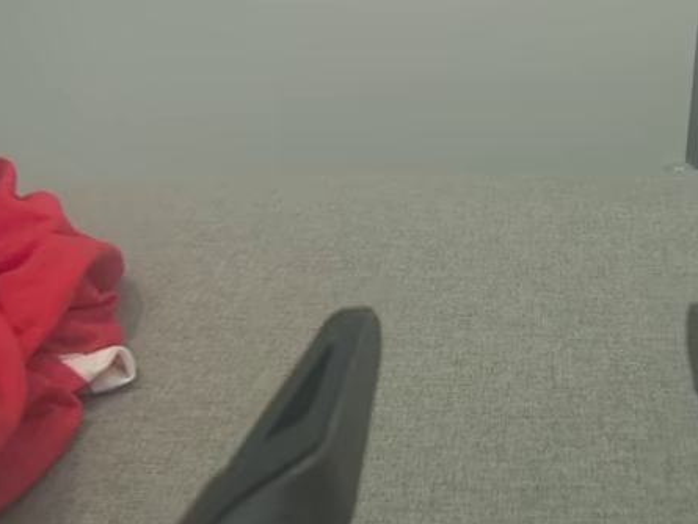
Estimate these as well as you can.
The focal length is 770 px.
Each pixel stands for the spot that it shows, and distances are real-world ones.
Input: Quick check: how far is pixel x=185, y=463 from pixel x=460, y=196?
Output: Looks like 19.7 cm.
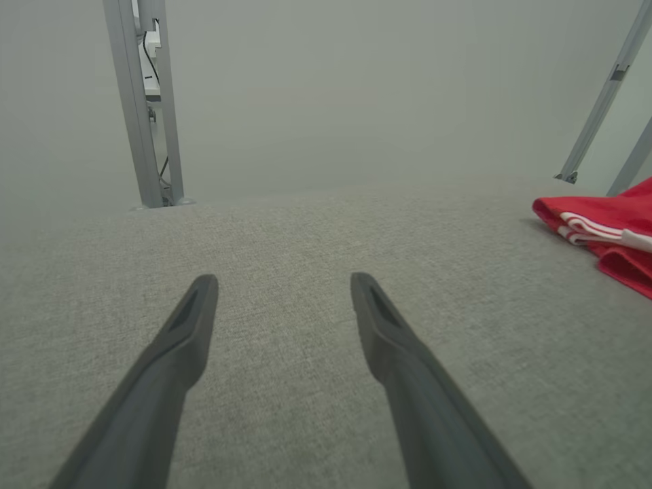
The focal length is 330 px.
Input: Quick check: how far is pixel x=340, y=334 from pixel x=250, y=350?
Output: Looks like 4.3 cm.
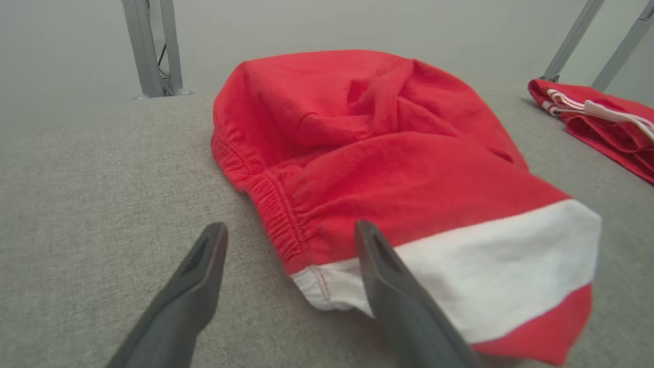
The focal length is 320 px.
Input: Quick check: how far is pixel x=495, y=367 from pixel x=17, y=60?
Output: Looks like 63.1 cm.
